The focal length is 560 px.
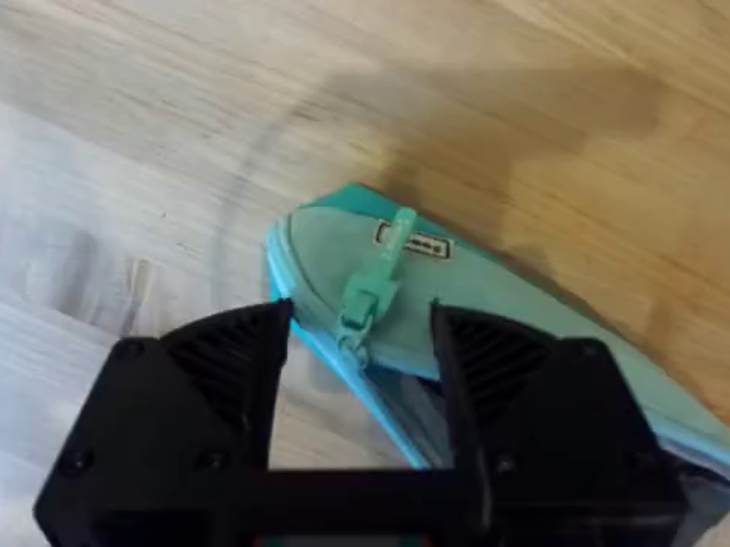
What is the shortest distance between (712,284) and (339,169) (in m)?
0.19

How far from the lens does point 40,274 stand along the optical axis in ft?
0.95

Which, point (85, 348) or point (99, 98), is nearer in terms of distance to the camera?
point (99, 98)

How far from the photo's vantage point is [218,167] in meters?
0.28

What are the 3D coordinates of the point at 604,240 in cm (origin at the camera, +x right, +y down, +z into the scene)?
(11.8, -1.6, 27.6)

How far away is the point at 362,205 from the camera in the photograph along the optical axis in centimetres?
25.5

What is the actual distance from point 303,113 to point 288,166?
0.03 meters

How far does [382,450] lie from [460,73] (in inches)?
7.78

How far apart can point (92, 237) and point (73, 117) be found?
60 mm

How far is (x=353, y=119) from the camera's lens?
26.8 cm

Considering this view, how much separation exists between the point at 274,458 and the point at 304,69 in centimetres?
20.4

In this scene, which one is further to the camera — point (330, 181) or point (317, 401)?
point (317, 401)

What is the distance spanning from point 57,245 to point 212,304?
0.09 m

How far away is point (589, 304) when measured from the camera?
283 millimetres

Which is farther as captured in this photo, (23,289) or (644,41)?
(23,289)

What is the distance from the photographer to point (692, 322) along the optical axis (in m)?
0.28

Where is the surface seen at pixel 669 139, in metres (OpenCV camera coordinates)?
(0.145, -0.064, 0.266)

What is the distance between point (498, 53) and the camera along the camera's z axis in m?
0.26

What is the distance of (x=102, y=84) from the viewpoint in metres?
0.27

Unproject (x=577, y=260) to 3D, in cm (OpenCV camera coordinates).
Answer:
(10.5, -0.7, 27.9)

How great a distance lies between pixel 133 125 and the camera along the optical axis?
0.894ft
